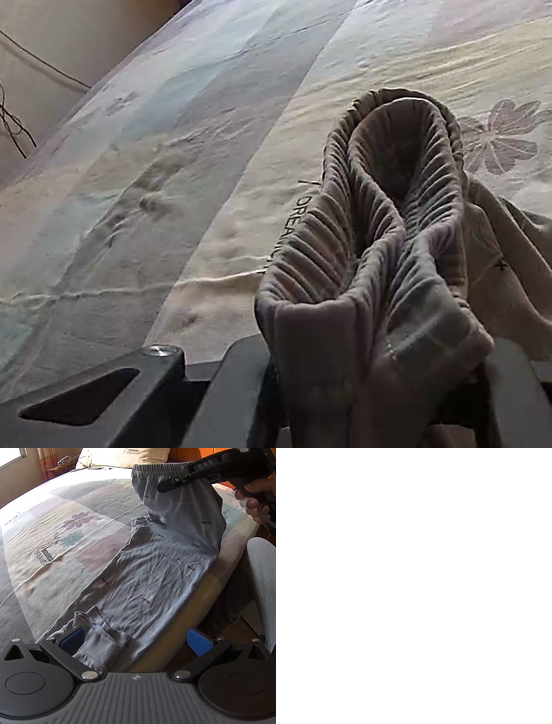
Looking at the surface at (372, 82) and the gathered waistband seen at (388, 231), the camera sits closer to the gathered waistband seen at (388, 231).
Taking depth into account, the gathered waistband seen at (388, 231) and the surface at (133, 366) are 0.057 metres apart.
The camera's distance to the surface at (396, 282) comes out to 0.104 metres.
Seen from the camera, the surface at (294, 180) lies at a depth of 0.572 metres.
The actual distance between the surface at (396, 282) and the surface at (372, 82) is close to 0.574 metres.
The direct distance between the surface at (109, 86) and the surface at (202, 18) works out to 0.323 metres.
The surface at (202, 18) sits 1.554 metres from the camera.
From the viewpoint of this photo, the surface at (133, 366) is 0.094 metres away.
